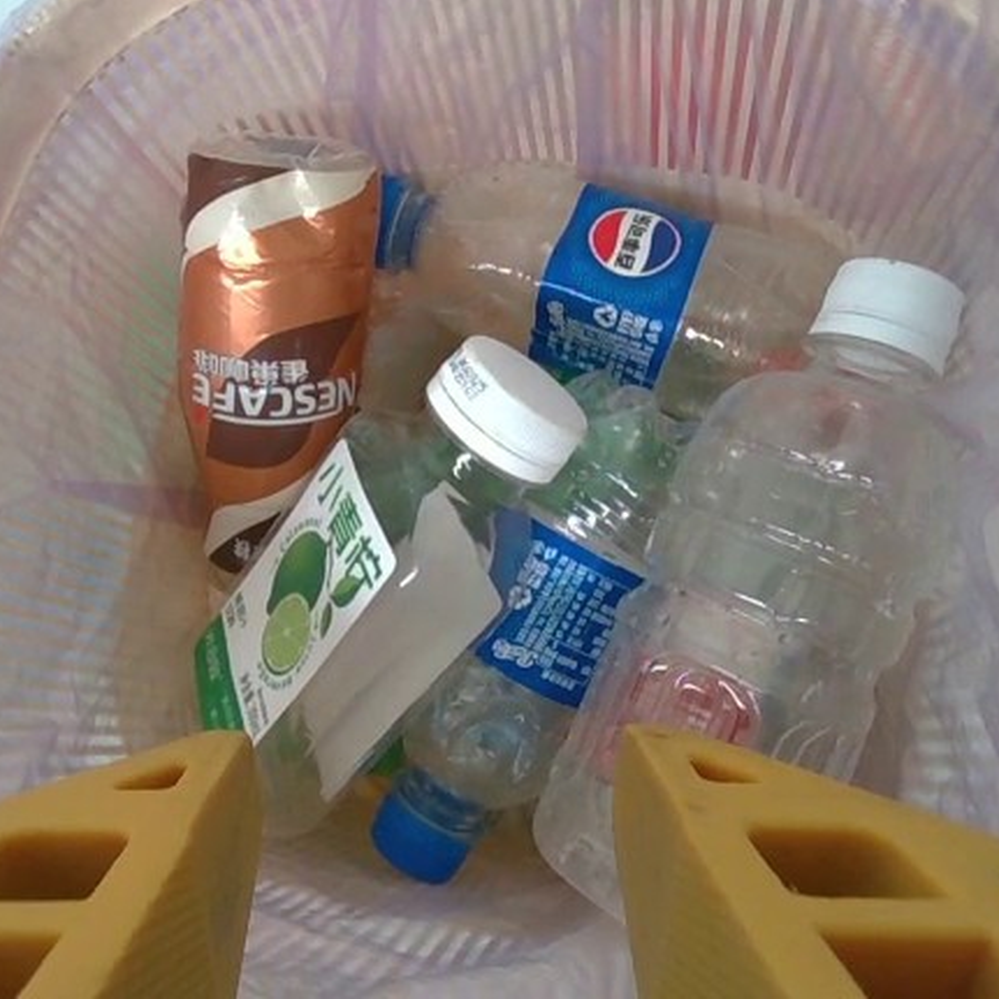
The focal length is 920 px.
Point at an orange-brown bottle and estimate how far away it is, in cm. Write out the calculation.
Location: (281, 209)
Edges: (181, 351), (359, 366)
Apparent span = √((359 − 181)² + (366 − 351)²) = 179 px
Real span ≈ 5.2 cm
Distance from the camera = focal length × real span ÷ apparent span = 920 × 5.2 ÷ 179 = 26.7 cm
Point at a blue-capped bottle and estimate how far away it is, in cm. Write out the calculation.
Location: (483, 738)
Edges: (423, 879), (637, 390)
Apparent span = √((637 − 423)² + (879 − 390)²) = 534 px
Real span ≈ 15.4 cm
Distance from the camera = focal length × real span ÷ apparent span = 920 × 15.4 ÷ 534 = 26.5 cm
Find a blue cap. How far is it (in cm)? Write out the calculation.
Location: (411, 842)
Edges: (373, 824), (466, 852)
Apparent span = √((466 − 373)² + (852 − 824)²) = 97 px
Real span ≈ 2.9 cm
Distance from the camera = focal length × real span ÷ apparent span = 920 × 2.9 ÷ 97 = 27.5 cm
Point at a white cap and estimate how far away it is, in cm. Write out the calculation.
Location: (499, 406)
Edges: (445, 361), (566, 458)
Apparent span = √((566 − 445)² + (458 − 361)²) = 155 px
Real span ≈ 4.0 cm
Distance from the camera = focal length × real span ÷ apparent span = 920 × 4.0 ÷ 155 = 23.7 cm
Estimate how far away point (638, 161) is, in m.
0.280
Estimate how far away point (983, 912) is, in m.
0.059
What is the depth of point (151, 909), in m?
0.062
